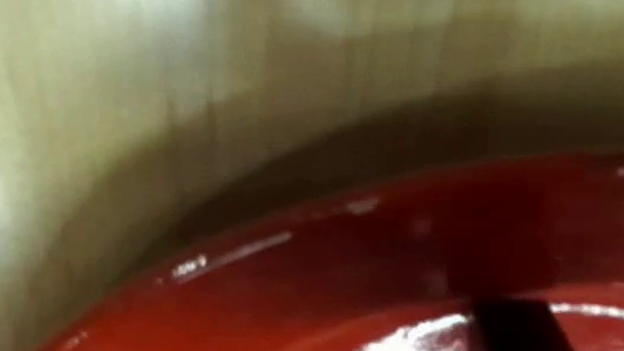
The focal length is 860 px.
When the point at (406,324) and the point at (535,176) are compared by distance to the camera, the closer is the point at (535,176).
For the point at (222,345) versus the point at (618,174), the deeper object is the point at (222,345).
The estimated depth of the point at (285,26) from the camera is 135 mm.
